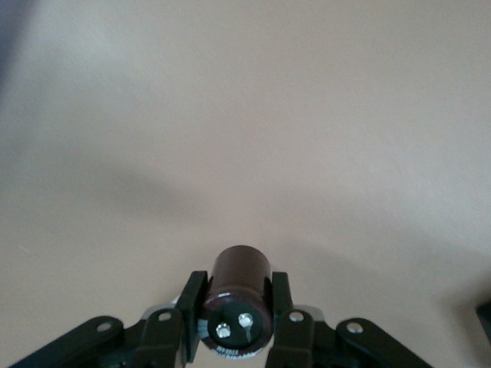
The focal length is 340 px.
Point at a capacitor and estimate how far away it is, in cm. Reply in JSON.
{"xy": [234, 323], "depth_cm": 12.9}
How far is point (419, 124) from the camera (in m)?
0.28
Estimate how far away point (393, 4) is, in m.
0.27
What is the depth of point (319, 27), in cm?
26.6
